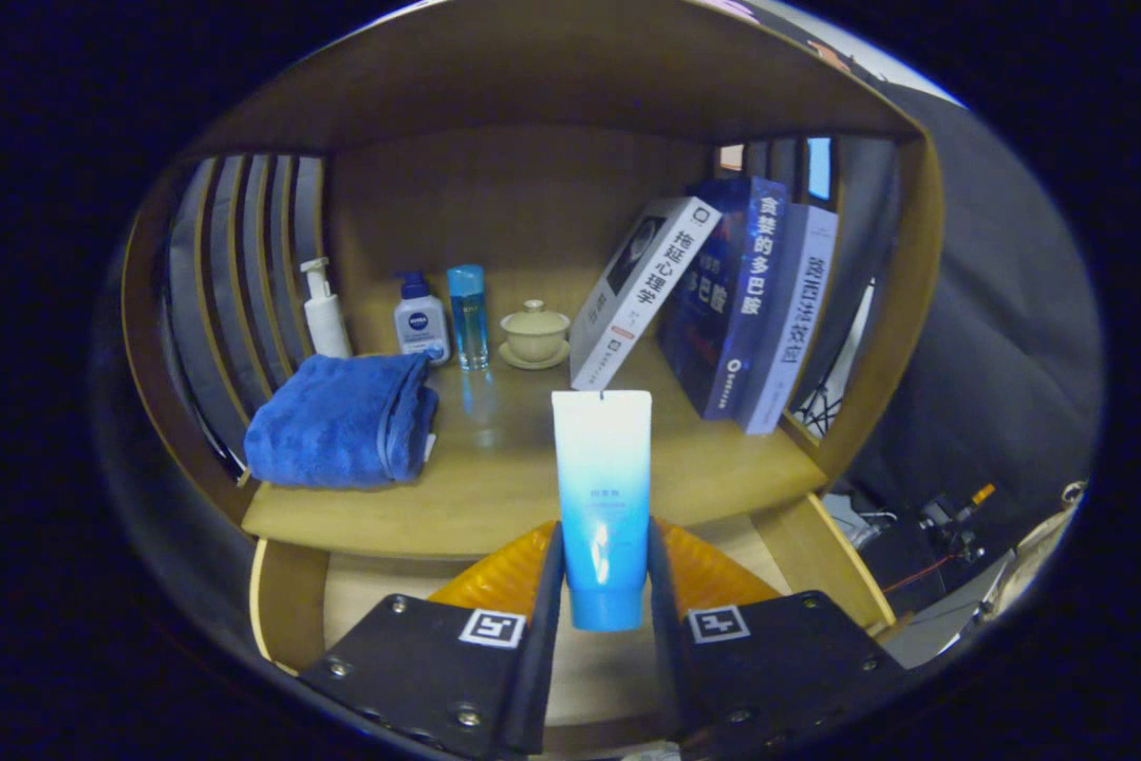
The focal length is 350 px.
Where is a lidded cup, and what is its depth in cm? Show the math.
Location: (535, 332)
Edge pixels: (501, 332), (568, 336)
Apparent size = sqrt((568 - 501)^2 + (336 - 332)^2) = 67 px
Actual size ≈ 7.7 cm
Depth = focal length * actual size / apparent size = 350 * 7.7 / 67 = 40.2 cm
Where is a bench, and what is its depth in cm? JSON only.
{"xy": [515, 466], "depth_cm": 27.1}
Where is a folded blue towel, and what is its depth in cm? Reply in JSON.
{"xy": [342, 420], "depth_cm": 21.3}
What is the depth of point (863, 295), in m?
0.743
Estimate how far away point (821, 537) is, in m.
0.243
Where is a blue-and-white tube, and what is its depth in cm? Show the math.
Location: (602, 497)
Edge pixels: (560, 511), (650, 511)
Apparent size = 650 - 560 = 90 px
Actual size ≈ 3.6 cm
Depth = focal length * actual size / apparent size = 350 * 3.6 / 90 = 14.0 cm
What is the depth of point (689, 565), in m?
0.100
